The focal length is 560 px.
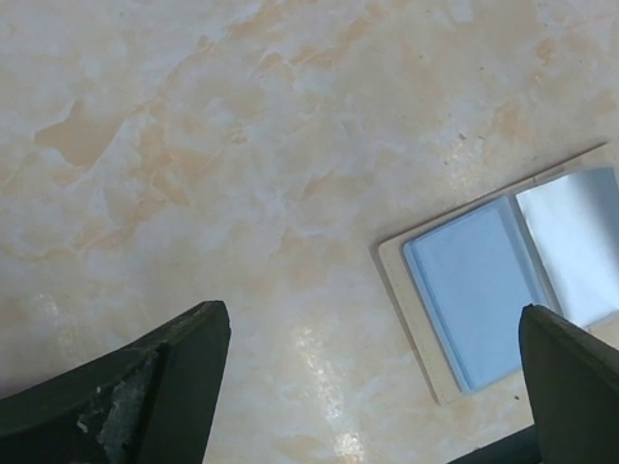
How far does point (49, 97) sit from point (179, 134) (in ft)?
0.214

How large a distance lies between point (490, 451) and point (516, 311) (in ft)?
0.294

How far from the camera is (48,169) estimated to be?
0.974 ft

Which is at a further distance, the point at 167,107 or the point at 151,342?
the point at 167,107

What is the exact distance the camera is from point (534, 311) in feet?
0.440

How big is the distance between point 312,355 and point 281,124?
12.8 centimetres

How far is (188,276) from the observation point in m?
0.303

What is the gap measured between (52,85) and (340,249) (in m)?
0.169

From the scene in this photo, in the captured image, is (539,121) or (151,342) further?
(539,121)

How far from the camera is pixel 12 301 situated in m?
0.297

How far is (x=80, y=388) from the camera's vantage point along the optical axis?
3.59 inches

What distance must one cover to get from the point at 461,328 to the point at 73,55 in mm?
249

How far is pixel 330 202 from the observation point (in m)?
0.308

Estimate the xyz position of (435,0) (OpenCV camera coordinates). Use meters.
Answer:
(0.071, -0.130, 0.310)

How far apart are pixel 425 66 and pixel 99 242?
199 mm

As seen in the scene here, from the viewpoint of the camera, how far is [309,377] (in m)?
0.309

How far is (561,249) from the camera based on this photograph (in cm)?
30.7

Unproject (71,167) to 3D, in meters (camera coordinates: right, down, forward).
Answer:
(-0.120, -0.032, 0.298)

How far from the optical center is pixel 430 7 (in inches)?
12.18

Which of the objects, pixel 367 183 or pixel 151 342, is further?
pixel 367 183

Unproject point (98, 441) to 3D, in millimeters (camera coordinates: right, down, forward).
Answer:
(-31, 31, 84)
